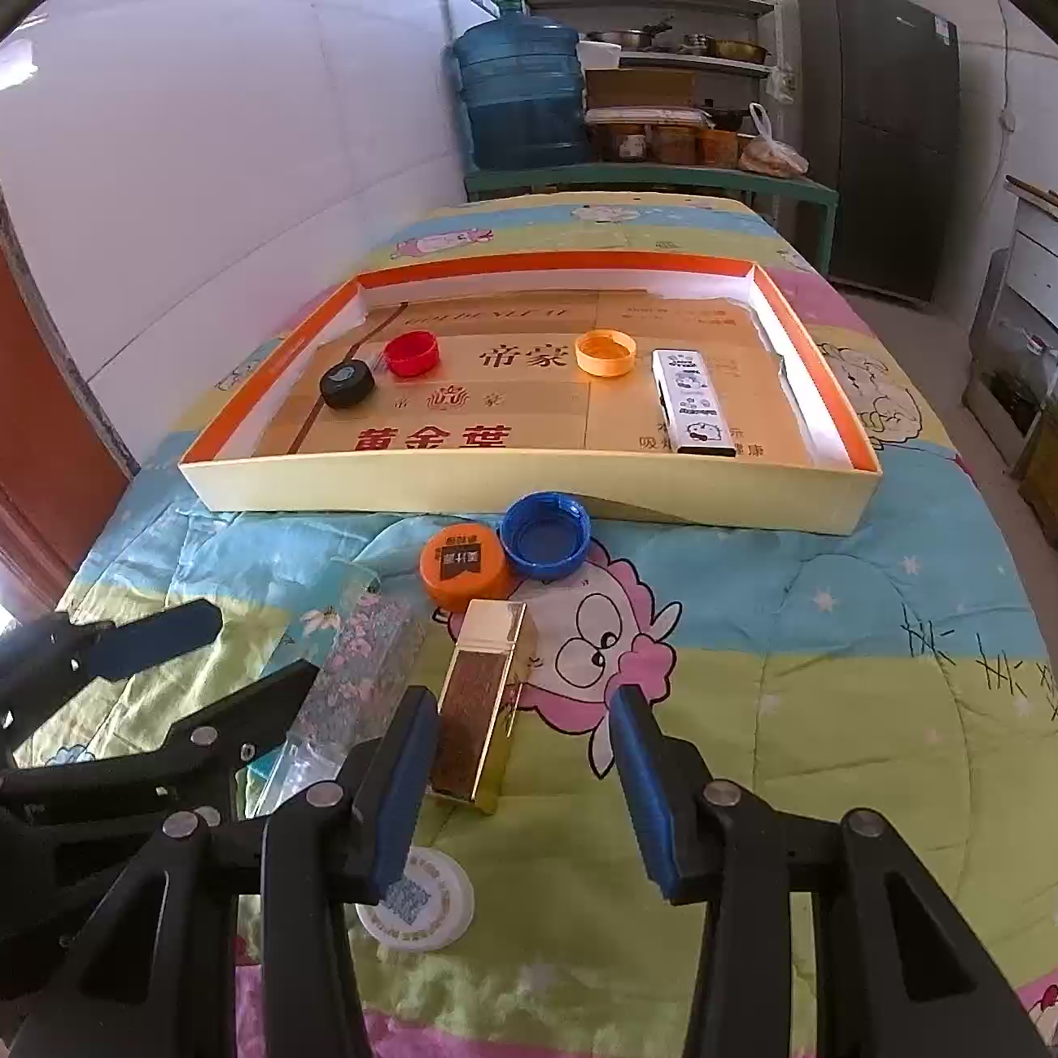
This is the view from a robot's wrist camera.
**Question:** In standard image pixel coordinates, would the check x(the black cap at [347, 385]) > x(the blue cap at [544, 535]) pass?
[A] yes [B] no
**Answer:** B

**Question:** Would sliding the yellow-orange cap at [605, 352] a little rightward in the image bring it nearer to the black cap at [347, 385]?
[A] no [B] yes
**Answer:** A

